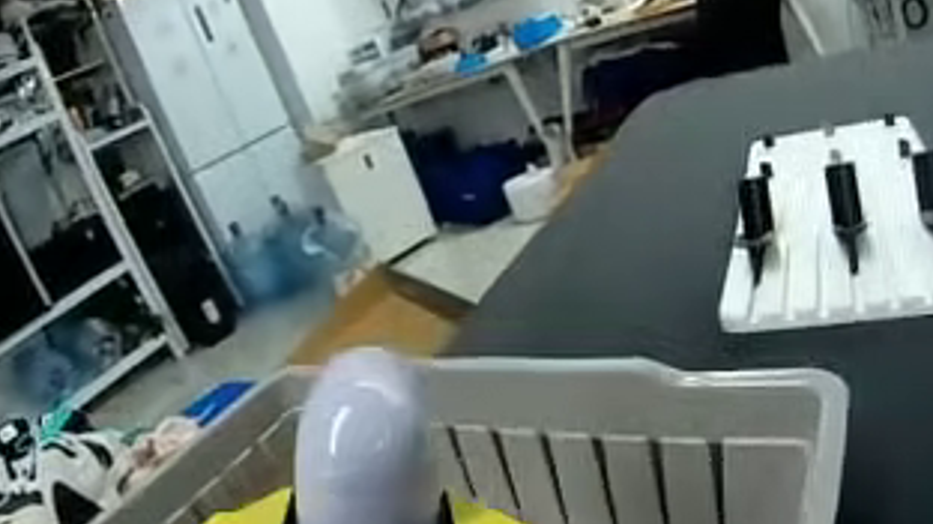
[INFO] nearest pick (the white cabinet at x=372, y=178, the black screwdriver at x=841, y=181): black screwdriver
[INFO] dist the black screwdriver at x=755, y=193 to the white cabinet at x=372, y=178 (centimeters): 270.4
